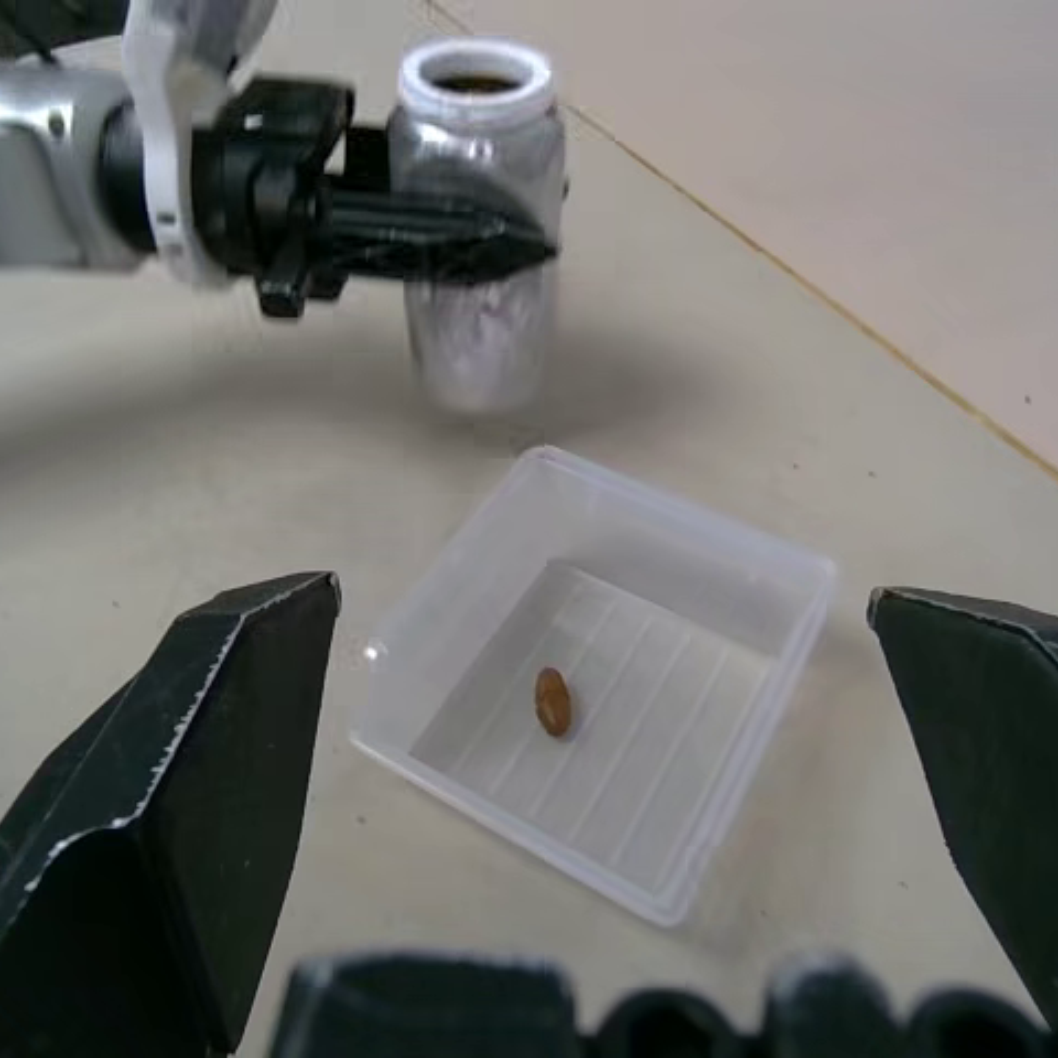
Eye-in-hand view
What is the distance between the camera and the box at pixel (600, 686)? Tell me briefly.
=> Its depth is about 271 millimetres.
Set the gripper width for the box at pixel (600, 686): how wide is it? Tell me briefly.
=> It measures about 111 millimetres.
